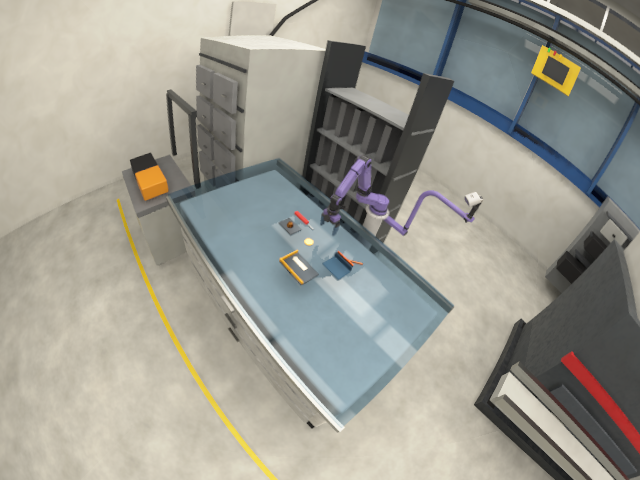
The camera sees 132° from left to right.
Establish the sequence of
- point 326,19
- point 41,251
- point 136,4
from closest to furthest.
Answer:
point 136,4 → point 41,251 → point 326,19

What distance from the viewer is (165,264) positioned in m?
2.35

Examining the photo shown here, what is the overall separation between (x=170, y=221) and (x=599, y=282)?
11.658ft

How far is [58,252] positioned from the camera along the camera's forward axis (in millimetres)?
2091

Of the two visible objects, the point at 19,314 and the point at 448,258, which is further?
the point at 448,258

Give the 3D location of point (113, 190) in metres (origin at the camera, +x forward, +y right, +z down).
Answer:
(2.893, -2.699, -0.647)

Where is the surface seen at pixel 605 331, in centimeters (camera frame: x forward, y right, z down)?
(96.6, 171.9, 55.1)

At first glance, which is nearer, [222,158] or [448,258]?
[222,158]

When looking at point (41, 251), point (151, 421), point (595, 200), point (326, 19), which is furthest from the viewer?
point (326, 19)

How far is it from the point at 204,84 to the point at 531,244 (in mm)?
4798

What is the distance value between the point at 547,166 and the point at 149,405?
5152mm

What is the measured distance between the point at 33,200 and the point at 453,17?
6.26 m

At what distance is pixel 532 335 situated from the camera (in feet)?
6.68

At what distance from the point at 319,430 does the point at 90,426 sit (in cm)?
174.0

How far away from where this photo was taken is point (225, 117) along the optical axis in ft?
6.65

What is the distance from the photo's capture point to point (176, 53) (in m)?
2.52

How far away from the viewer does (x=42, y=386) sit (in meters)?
1.22

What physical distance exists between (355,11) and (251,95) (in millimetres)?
3604

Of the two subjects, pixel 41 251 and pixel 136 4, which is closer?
pixel 136 4

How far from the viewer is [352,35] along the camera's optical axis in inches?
158.19

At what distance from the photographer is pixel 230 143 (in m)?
2.12

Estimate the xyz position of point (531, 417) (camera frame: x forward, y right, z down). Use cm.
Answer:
(118.5, 139.6, 117.2)

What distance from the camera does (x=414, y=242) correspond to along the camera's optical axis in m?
3.21
